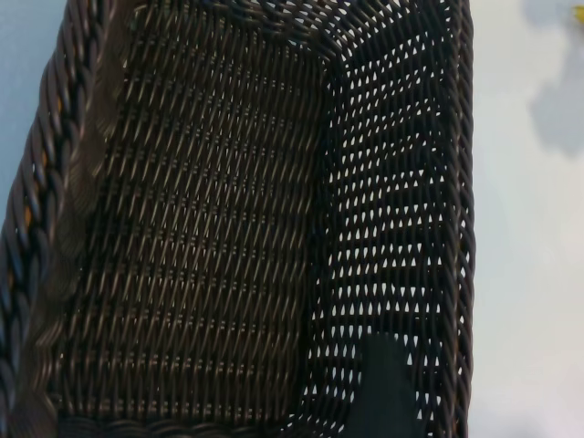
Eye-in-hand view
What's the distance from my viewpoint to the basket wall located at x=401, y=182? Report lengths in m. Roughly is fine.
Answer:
0.23 m
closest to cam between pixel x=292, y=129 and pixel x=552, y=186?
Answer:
pixel x=292, y=129
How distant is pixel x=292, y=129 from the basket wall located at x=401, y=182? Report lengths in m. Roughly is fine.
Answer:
0.07 m
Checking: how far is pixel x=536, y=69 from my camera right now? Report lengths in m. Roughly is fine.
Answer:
0.41 m
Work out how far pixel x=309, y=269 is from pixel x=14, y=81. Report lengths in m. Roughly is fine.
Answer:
0.17 m
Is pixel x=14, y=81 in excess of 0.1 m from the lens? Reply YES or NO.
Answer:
YES
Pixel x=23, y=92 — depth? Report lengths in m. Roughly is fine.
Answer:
0.23 m
